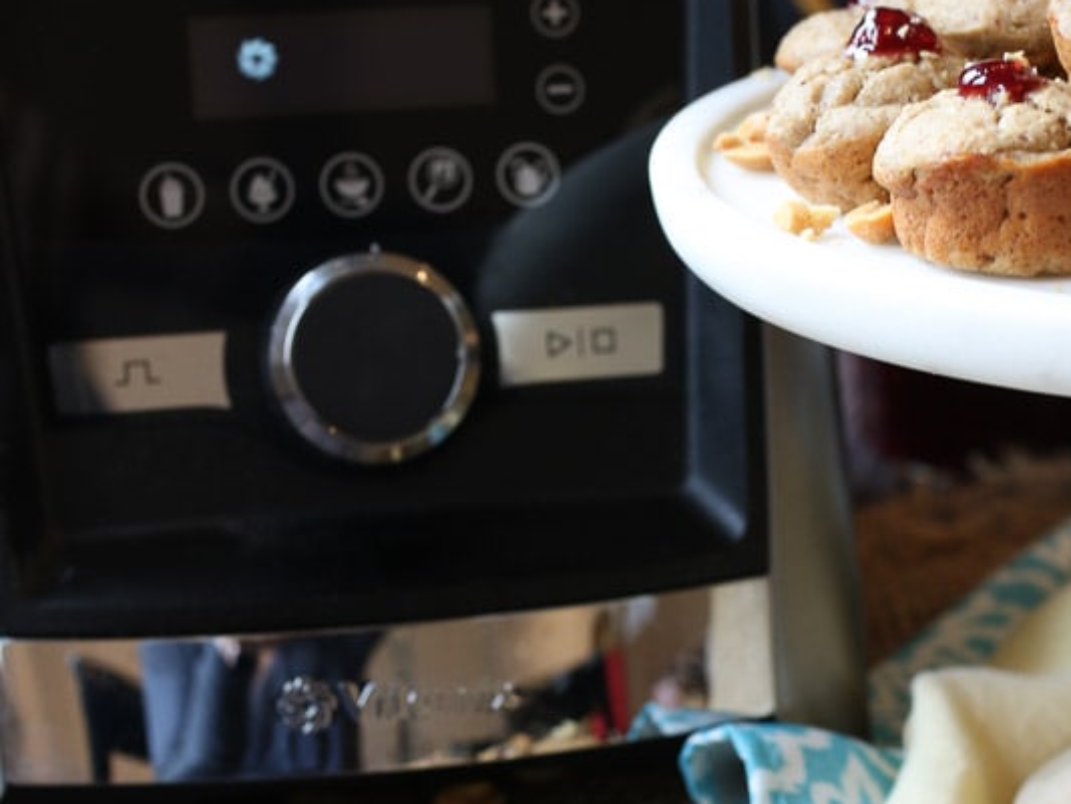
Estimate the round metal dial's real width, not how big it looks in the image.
Roughly 1.8in
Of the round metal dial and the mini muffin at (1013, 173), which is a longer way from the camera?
The round metal dial
